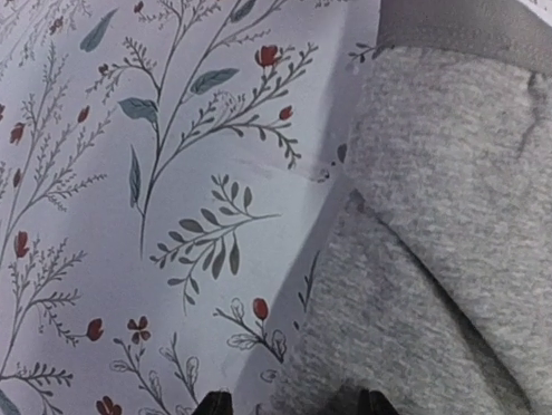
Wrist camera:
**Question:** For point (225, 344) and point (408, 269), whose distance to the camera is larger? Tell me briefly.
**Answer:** Comparing point (408, 269) and point (225, 344), the more distant object is point (225, 344).

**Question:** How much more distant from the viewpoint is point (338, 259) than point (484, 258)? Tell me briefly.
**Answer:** Along the optical axis, point (338, 259) is offset behind point (484, 258) by 2.2 cm.

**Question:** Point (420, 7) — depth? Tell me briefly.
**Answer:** The z-distance from the camera to point (420, 7) is 10.1 cm.

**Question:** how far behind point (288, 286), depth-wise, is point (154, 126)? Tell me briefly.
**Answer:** Along the optical axis, point (154, 126) is offset behind point (288, 286) by 3.2 cm.

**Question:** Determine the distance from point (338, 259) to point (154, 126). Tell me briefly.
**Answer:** Point (338, 259) and point (154, 126) sit about 10.6 cm from each other.

